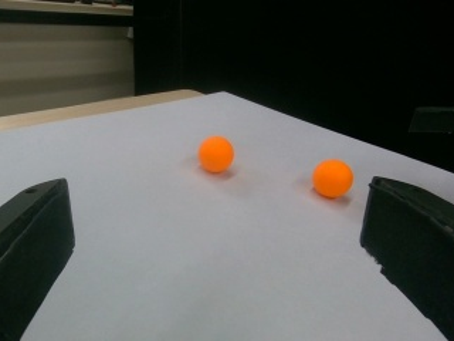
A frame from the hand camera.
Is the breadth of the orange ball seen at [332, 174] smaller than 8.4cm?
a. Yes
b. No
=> a
